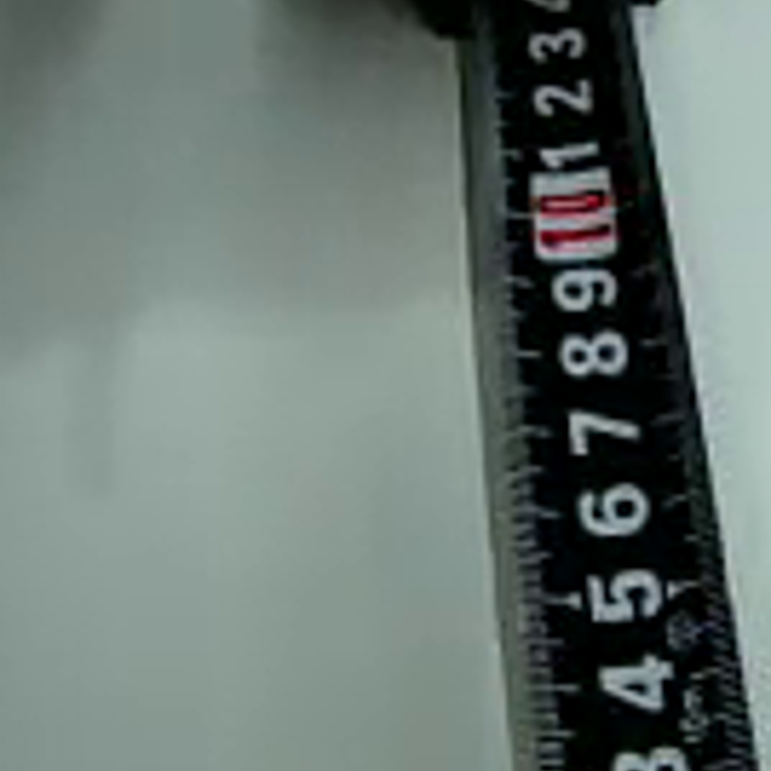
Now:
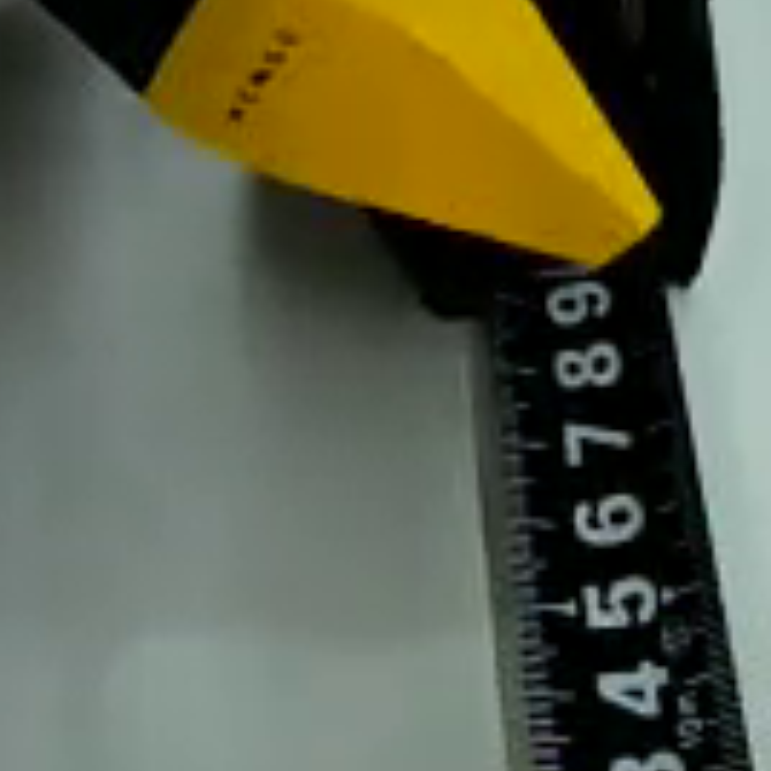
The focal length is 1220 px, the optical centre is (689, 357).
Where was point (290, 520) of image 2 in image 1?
[305, 235]
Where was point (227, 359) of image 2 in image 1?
[254, 108]
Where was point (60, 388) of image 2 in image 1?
[101, 141]
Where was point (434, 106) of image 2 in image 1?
out of view
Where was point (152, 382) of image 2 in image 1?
[185, 130]
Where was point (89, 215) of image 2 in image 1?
[133, 2]
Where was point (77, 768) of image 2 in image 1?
[94, 463]
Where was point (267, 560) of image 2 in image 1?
[282, 270]
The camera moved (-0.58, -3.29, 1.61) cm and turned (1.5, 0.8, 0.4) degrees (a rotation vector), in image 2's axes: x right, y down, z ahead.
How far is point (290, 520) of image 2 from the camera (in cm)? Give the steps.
Same point in image 1: (305, 235)
Lens distortion: too large to triangulate
Estimated depth: about 14.8 cm
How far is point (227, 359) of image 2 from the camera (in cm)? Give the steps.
Same point in image 1: (254, 108)
Lens distortion: too large to triangulate
Estimated depth: about 15.8 cm
